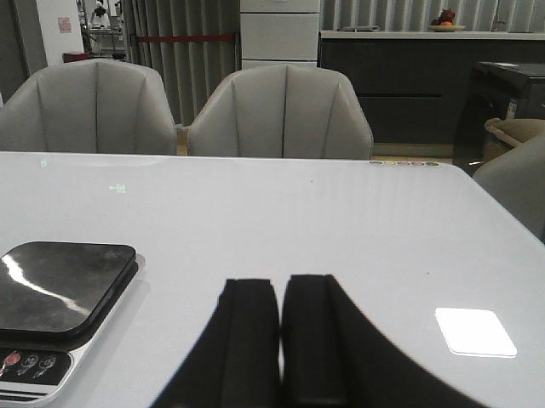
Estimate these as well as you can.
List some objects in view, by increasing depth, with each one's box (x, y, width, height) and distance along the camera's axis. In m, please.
- white square paper: [435, 308, 82, 50]; 0.394 m
- beige armchair: [473, 133, 72, 109]; 0.725 m
- beige armchair: [188, 65, 185, 94]; 1.157 m
- beige armchair: [0, 60, 176, 95]; 1.180 m

